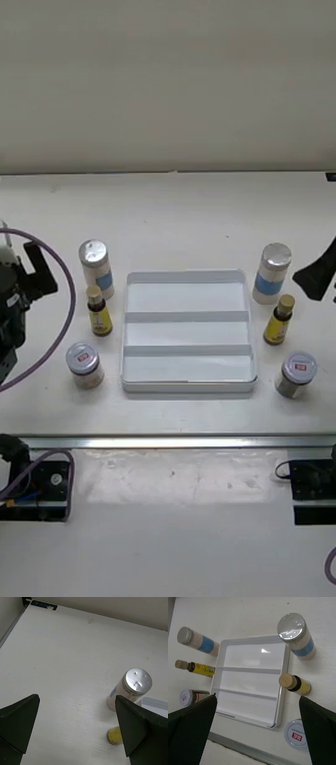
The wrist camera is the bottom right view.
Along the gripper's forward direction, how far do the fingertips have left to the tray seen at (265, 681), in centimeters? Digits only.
20

